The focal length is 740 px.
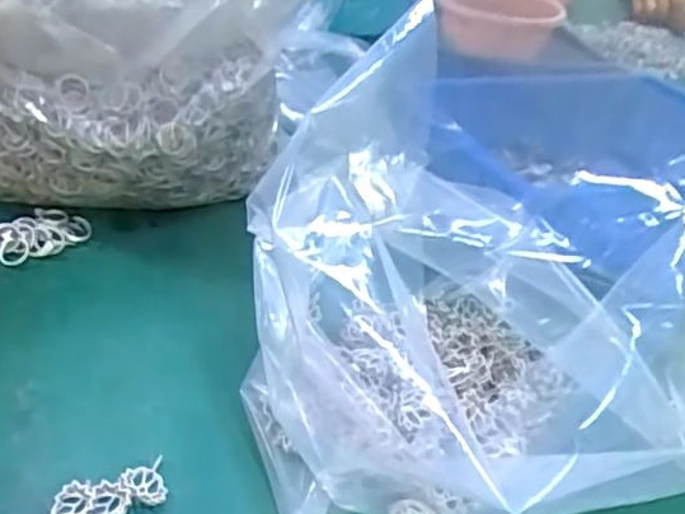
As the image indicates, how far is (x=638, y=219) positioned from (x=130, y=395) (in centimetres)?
27.7

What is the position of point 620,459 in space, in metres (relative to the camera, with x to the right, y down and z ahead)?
(0.125, 0.092, 0.350)

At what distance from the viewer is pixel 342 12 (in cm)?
97.1

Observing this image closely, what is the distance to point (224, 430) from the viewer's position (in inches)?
15.35

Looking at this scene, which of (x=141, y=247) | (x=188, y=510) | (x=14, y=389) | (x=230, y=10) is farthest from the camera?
(x=141, y=247)

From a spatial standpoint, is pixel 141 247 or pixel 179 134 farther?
pixel 141 247

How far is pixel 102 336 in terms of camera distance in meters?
0.44

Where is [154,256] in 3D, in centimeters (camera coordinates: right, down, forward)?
(-13.5, -0.1, 51.9)

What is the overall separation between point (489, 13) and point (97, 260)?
0.60 meters

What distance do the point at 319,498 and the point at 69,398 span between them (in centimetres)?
14.8

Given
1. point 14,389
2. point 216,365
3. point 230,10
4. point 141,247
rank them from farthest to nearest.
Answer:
point 141,247, point 230,10, point 216,365, point 14,389

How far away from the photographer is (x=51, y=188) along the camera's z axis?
1.655 ft

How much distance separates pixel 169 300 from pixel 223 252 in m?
0.07

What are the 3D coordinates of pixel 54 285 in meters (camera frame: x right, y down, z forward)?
(-0.190, 0.019, 0.470)

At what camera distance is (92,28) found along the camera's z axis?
449mm

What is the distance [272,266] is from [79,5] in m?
0.20

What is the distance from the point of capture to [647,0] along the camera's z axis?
4.172ft

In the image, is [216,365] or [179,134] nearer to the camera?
[216,365]

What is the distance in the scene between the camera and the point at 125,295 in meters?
0.48

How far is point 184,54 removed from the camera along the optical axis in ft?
1.56

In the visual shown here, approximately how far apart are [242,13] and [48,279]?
21.5cm

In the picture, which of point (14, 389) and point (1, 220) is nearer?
point (14, 389)

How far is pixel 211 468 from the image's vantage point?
37.1 centimetres
